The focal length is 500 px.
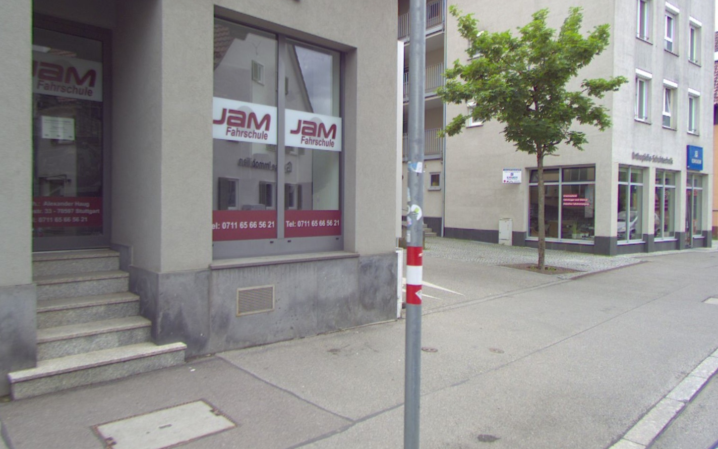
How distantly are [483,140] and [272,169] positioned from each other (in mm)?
14081

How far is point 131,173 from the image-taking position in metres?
4.83

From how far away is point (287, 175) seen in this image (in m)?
5.50

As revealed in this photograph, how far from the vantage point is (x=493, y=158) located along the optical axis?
20.0 m

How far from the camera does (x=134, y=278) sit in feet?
15.4

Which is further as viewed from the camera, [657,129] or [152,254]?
[657,129]

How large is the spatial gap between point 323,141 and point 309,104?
1.27 metres

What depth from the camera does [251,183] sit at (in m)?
6.09

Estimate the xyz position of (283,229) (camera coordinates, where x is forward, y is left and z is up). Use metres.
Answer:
(5.50, 0.84, -0.06)

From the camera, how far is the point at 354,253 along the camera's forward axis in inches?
235

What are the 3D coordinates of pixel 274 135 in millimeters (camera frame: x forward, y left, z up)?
(5400, 930, 932)

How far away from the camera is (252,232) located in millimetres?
5255

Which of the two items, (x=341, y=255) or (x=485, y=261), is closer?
(x=341, y=255)

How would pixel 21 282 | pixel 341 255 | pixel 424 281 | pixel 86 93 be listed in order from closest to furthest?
pixel 21 282
pixel 86 93
pixel 341 255
pixel 424 281

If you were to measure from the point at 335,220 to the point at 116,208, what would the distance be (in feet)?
8.21

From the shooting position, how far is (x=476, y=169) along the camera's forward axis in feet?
67.7

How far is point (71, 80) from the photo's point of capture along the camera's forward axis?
4.86m

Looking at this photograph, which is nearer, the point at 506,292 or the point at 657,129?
the point at 506,292

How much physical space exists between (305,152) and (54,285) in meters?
3.77

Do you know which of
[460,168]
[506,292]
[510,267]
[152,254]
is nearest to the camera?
[152,254]

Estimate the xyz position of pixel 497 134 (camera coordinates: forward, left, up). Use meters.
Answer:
(19.83, -5.30, 3.33)

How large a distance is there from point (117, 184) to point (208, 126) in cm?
137

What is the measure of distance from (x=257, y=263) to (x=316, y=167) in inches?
78.9
